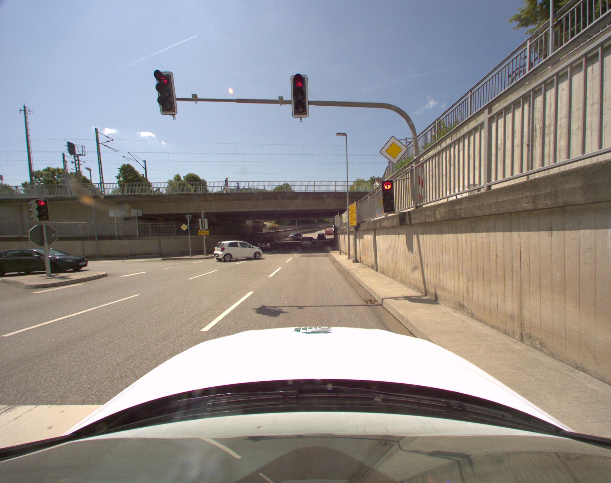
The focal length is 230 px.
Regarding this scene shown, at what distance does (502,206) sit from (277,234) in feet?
178

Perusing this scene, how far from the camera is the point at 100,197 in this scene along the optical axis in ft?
73.0

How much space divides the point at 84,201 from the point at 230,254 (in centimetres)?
1844

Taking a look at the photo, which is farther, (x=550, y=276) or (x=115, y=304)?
(x=115, y=304)

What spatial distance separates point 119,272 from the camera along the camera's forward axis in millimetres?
12377

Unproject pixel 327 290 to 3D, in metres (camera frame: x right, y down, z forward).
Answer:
(0.54, 1.51, 6.89)

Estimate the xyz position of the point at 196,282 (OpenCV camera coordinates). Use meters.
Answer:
(-4.27, 1.58, 8.59)

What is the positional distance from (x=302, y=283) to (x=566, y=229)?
263 inches

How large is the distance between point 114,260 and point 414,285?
26049mm

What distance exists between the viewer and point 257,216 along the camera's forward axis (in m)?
37.4

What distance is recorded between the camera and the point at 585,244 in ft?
7.18

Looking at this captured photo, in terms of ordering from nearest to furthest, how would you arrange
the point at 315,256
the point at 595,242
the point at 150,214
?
the point at 595,242 < the point at 315,256 < the point at 150,214

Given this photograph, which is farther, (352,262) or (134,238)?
(134,238)

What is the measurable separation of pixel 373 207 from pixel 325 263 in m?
5.63

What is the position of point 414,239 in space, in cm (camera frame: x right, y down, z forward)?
(270, 0, 592)

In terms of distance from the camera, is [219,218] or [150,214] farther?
[219,218]

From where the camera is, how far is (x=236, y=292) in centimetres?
679

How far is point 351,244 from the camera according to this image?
1632 cm

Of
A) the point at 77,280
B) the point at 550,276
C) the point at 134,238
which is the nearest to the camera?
the point at 550,276

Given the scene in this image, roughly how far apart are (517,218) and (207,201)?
2712 centimetres

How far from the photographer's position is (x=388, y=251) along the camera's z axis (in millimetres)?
8090

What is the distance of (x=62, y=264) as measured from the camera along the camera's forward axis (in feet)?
41.8

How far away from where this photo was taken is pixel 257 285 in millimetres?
7831
